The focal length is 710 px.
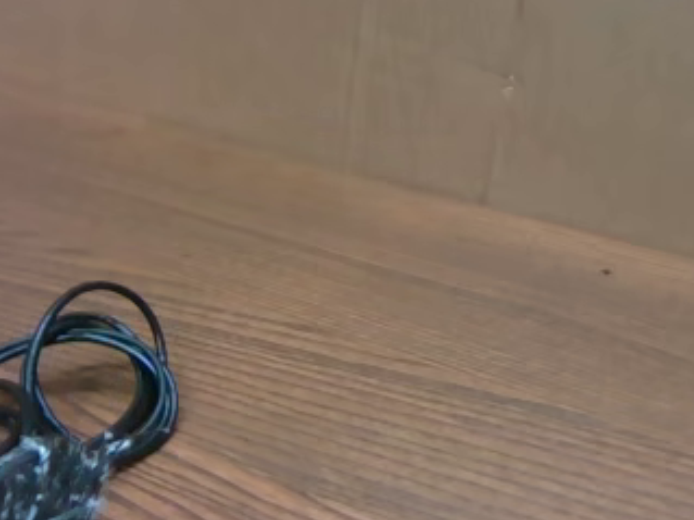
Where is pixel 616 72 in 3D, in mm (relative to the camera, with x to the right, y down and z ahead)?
(224, -155, 552)

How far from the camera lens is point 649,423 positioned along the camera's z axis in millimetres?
389

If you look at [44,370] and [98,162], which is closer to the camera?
[44,370]

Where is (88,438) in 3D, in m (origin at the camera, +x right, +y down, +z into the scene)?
(-0.122, 0.085, 0.366)

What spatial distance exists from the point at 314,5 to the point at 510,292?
335 millimetres

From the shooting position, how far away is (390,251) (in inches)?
21.93

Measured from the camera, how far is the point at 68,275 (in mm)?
497

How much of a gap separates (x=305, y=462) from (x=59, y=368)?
0.495 feet

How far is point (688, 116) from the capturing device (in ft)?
1.76

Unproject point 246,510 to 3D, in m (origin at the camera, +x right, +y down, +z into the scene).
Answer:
(-0.042, 0.111, 0.330)

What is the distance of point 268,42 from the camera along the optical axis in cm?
69.4

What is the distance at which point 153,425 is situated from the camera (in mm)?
360

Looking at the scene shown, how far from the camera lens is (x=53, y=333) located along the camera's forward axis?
1.231 ft

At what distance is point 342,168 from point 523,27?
0.23 metres

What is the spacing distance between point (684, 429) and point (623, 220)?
0.827 feet

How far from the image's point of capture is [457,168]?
2.136ft

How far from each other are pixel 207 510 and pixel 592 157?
0.42 metres

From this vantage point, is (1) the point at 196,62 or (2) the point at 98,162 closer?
(2) the point at 98,162

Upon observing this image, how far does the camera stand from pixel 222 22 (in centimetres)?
70.9

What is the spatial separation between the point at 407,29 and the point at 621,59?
0.626 feet

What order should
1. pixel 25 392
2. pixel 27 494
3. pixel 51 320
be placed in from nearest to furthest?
pixel 27 494 → pixel 25 392 → pixel 51 320

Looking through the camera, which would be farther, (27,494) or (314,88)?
(314,88)

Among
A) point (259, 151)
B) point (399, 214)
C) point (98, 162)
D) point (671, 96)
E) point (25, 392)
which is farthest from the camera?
point (259, 151)
